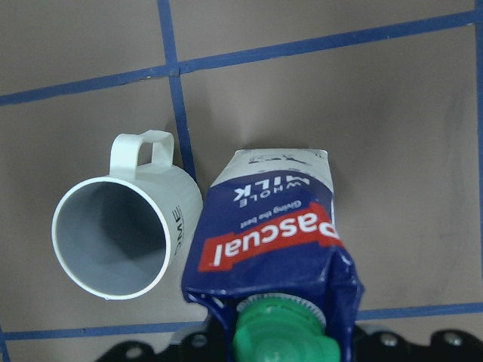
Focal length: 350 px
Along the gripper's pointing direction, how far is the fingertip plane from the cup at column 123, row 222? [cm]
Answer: 14.6cm.
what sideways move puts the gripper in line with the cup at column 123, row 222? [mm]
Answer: Left 116mm.
